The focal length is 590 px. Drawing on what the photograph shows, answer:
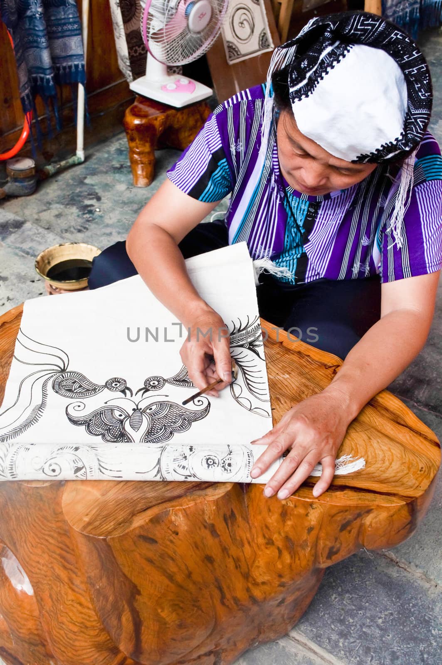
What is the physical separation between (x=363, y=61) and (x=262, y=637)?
126 cm

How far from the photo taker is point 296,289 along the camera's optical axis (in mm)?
1605

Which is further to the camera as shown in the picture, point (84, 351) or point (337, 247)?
point (337, 247)

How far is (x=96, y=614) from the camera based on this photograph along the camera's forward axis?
1.04m

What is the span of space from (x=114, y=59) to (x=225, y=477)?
295 cm

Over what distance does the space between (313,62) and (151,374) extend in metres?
0.68

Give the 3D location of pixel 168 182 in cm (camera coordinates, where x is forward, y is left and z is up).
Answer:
(146, 13, 37)

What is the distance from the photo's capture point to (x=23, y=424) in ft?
3.56

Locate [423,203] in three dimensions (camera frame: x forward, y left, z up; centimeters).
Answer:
(133, -46, 29)

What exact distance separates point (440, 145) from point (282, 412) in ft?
9.23

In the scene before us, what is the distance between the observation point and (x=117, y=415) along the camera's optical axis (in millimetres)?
1127

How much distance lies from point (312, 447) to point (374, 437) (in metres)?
0.15

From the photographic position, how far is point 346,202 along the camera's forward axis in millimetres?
1410

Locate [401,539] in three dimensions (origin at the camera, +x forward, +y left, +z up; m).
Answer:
(1.08, -0.33, -0.38)

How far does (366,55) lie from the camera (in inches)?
41.8

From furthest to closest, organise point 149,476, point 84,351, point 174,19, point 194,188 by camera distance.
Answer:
point 174,19 → point 194,188 → point 84,351 → point 149,476

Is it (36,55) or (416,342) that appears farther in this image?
(36,55)

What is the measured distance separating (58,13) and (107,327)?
206cm

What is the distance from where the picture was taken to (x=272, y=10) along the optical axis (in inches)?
141

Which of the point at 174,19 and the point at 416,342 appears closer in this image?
the point at 416,342

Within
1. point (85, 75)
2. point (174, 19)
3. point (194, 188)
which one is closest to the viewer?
point (194, 188)

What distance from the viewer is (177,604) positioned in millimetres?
1091

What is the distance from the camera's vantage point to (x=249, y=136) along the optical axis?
141 cm
